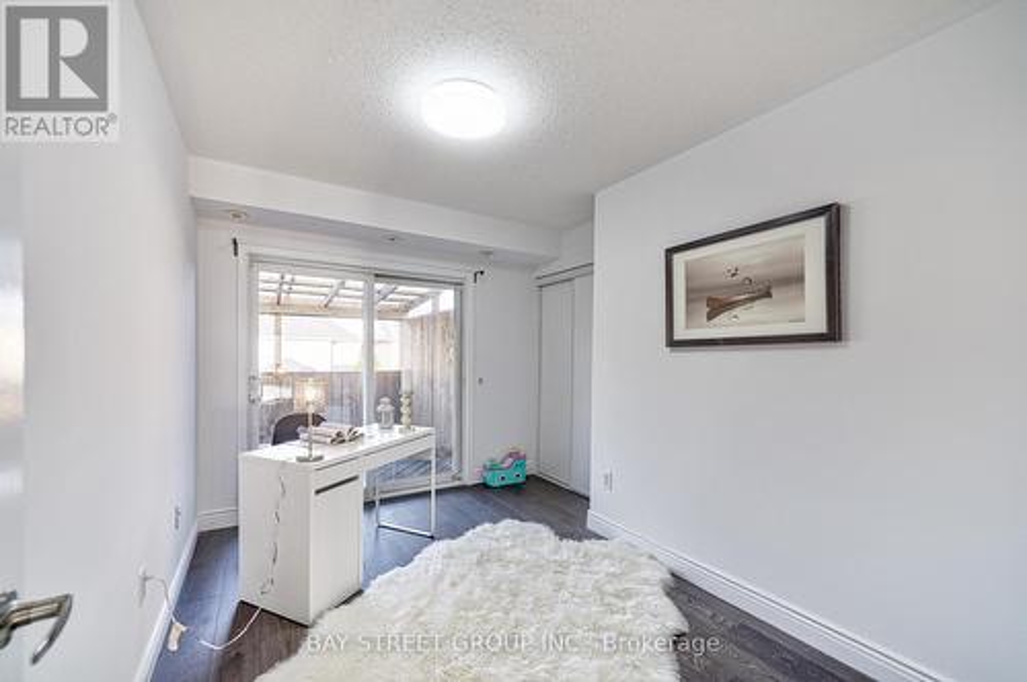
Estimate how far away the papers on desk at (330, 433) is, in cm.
245.9
